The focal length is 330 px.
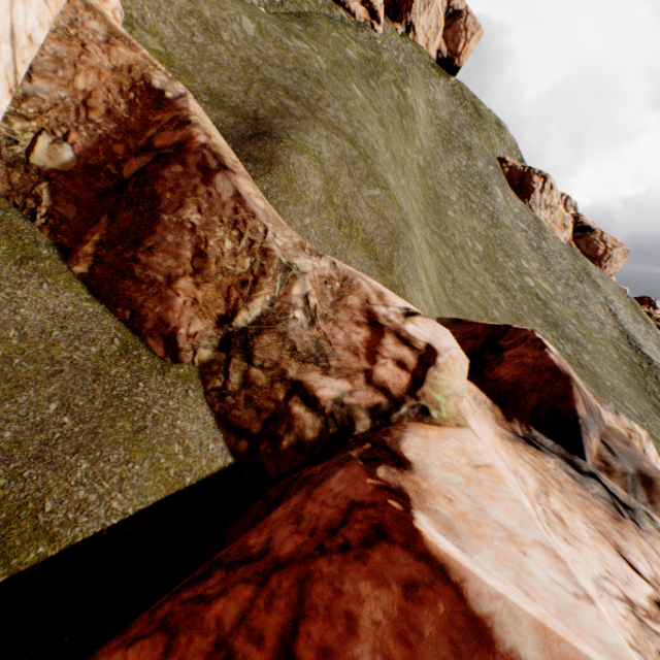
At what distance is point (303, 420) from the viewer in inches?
212

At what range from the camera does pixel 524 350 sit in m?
10.2

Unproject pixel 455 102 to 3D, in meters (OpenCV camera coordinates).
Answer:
(21.44, -38.91, 56.47)

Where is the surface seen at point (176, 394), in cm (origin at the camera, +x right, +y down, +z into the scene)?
(-243, 102, 525)

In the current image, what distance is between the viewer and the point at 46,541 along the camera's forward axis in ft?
11.9

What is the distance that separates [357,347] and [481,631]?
14.4 ft

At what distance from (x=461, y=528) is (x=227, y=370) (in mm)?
4083

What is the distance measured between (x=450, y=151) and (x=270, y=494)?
43.2 metres

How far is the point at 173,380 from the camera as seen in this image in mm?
5367

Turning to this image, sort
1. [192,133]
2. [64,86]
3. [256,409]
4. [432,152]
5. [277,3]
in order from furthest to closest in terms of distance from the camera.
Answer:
[277,3]
[432,152]
[64,86]
[192,133]
[256,409]

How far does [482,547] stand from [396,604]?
1.16 m

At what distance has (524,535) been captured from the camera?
344cm

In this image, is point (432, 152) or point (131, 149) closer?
point (131, 149)

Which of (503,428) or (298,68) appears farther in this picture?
(298,68)

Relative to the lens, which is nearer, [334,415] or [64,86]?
[334,415]

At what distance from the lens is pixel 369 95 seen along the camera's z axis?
21.3 meters

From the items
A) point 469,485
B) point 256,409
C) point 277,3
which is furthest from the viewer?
point 277,3

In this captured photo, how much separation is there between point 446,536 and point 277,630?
1.66 m

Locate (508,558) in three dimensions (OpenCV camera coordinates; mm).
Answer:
(1694, 2163, 3125)

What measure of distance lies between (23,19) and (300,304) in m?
7.83

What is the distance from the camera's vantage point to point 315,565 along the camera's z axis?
2896mm

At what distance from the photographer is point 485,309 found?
19047 millimetres

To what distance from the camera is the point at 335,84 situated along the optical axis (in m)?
16.8
